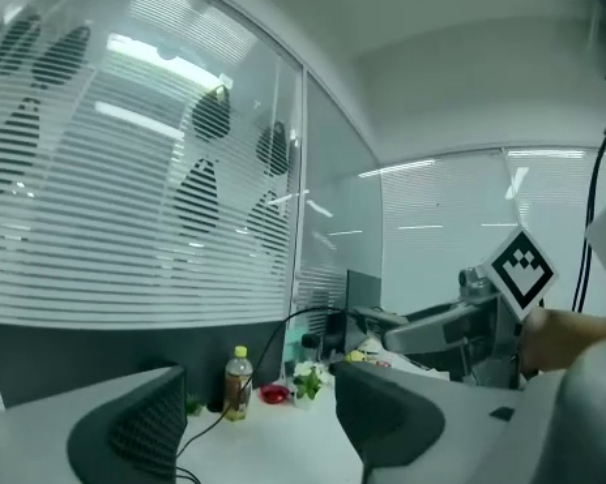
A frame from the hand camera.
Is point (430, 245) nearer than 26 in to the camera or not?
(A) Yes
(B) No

B

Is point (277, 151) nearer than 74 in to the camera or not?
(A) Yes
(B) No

A

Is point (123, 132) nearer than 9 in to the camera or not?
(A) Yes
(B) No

B

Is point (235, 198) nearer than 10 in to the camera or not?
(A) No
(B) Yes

A

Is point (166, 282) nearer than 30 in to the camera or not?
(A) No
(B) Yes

B

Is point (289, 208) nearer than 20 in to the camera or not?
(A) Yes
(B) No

B

